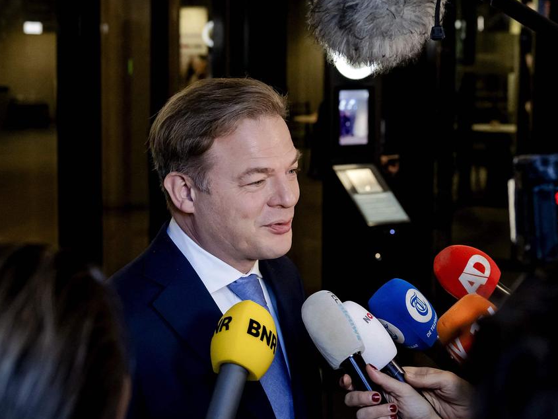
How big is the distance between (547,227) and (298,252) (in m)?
4.03

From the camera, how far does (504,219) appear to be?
23.8 ft

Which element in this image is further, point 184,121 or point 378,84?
point 378,84

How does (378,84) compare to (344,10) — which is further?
(378,84)

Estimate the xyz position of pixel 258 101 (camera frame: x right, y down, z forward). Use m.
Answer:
(-0.04, -0.23, 1.74)

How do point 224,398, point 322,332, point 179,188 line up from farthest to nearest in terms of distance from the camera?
1. point 179,188
2. point 322,332
3. point 224,398

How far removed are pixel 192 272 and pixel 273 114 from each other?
38cm

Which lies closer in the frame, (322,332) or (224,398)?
(224,398)

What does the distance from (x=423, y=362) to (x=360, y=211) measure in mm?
1124

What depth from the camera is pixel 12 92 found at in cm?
440

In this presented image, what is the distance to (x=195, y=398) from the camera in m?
1.58

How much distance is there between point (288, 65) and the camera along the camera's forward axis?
17.5 feet

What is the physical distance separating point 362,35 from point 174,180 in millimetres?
522

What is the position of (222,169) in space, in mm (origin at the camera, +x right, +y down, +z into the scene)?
(-118, -83, 1703)

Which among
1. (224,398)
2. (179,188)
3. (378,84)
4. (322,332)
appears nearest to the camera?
(224,398)

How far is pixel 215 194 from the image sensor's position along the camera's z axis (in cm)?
170

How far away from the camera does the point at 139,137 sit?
5.07 metres

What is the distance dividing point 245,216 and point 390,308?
14.0 inches

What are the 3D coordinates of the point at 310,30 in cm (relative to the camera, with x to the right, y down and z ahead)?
(6, -36, 164)

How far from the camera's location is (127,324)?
1.60 meters

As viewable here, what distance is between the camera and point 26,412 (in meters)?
0.71

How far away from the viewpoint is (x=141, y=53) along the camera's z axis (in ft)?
16.9

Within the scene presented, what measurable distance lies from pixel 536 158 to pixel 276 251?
63cm
